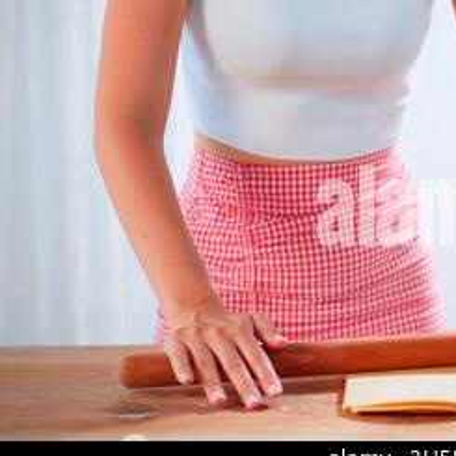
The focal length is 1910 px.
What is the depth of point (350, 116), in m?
2.13
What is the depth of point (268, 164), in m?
2.12
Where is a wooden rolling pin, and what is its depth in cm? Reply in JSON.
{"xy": [363, 354], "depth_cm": 180.3}
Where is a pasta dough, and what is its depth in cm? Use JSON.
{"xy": [414, 391], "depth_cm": 174.6}
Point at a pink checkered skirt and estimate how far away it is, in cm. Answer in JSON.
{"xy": [304, 257], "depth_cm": 210.0}
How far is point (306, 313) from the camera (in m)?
2.10
